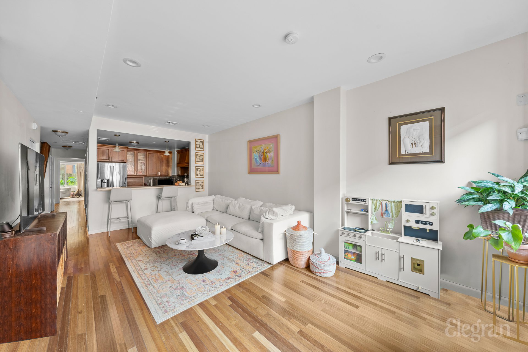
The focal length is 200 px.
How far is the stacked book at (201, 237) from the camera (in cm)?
290.8
